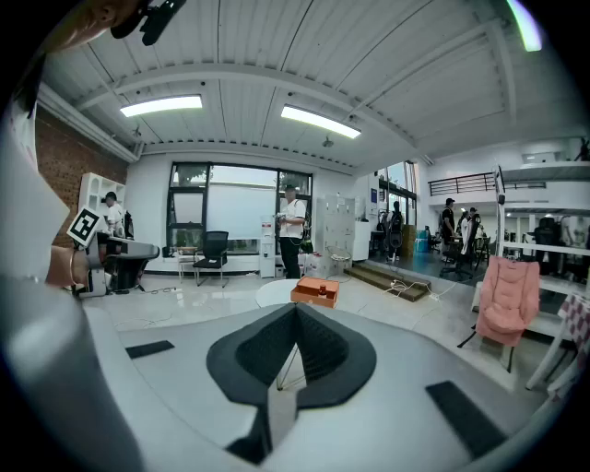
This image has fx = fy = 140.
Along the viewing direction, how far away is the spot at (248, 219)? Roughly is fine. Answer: 3.35 metres
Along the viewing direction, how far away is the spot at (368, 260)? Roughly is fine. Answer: 3.56 metres
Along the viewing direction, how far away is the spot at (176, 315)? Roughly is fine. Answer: 1.29 metres
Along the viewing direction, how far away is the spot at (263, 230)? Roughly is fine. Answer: 2.92 metres
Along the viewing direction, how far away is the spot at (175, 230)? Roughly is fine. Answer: 2.77 metres
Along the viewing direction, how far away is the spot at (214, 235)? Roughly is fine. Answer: 2.60 metres
